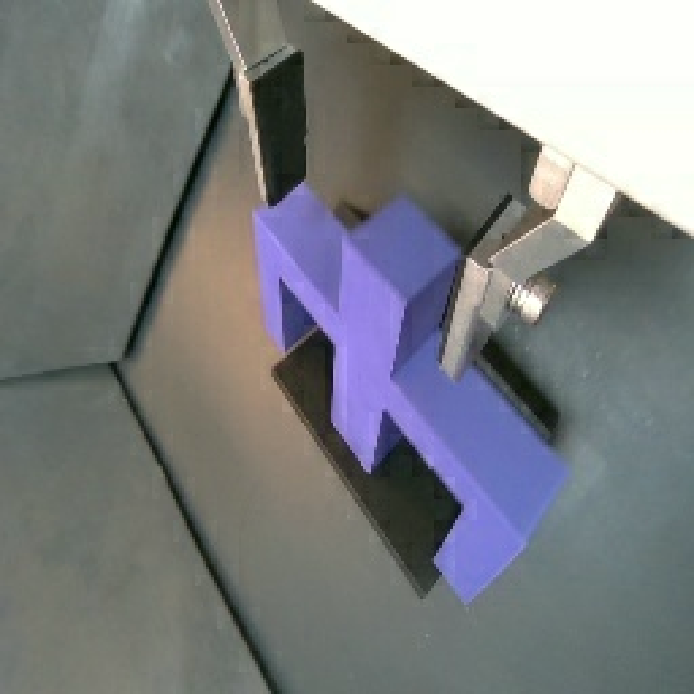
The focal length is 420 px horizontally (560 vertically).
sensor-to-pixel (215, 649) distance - 0.300 metres
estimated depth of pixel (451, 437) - 0.154 metres
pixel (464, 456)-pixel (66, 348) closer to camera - pixel (464, 456)
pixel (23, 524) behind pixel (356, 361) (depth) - 0.147 metres
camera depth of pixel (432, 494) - 0.219 metres
